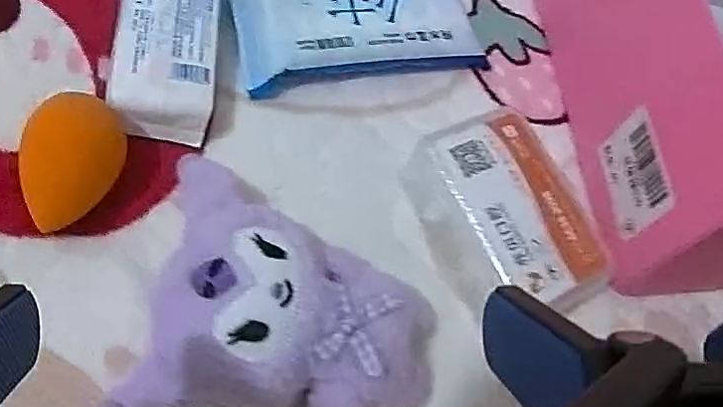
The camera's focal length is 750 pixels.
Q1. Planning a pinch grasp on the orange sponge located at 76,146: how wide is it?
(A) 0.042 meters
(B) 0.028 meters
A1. A

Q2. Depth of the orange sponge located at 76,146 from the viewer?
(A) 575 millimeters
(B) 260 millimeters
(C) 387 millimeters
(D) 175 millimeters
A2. B

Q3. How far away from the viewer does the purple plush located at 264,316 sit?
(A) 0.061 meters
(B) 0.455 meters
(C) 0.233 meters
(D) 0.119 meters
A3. C

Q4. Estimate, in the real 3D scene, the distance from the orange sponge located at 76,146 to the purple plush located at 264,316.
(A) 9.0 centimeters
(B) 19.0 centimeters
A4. A

